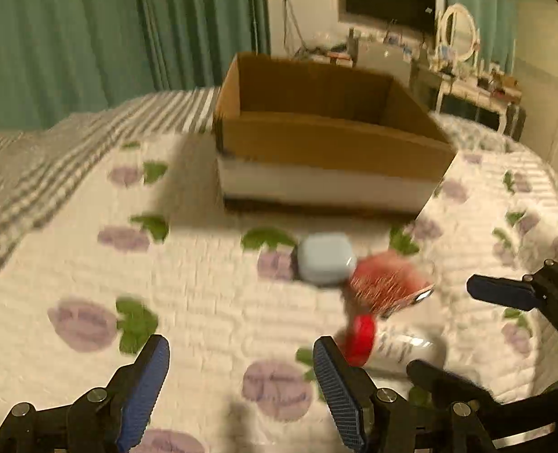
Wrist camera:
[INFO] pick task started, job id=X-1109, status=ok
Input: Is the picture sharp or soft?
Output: It is rather soft, with fine details such as printed text blurred.
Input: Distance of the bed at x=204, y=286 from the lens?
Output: 0.206m
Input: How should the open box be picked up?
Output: Grip it by one of its upright side walls and lift it gently so that it stays level.
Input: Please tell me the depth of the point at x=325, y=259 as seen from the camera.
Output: 0.227m
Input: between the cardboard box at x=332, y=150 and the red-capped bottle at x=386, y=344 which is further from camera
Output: the cardboard box
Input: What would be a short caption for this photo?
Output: Robot grippers over a bed
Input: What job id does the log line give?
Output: The job id is X-1109.
